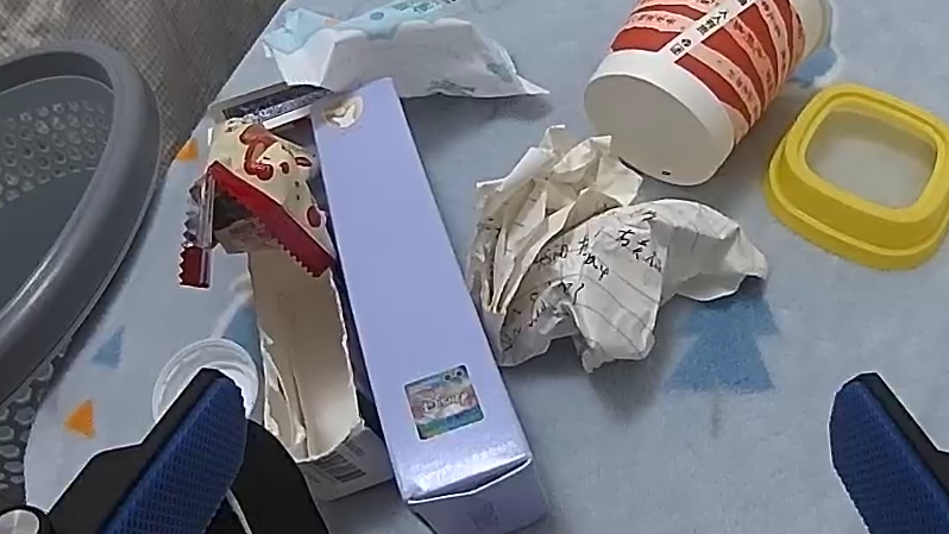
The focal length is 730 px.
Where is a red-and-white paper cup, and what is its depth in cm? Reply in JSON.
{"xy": [712, 50], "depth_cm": 22.8}
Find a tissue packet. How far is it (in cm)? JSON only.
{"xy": [409, 56], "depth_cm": 26.2}
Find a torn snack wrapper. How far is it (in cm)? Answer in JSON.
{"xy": [261, 199], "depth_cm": 18.3}
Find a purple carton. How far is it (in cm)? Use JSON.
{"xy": [421, 282], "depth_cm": 19.0}
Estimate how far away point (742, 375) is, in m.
0.206
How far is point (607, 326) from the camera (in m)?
0.185
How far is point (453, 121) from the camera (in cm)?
29.5
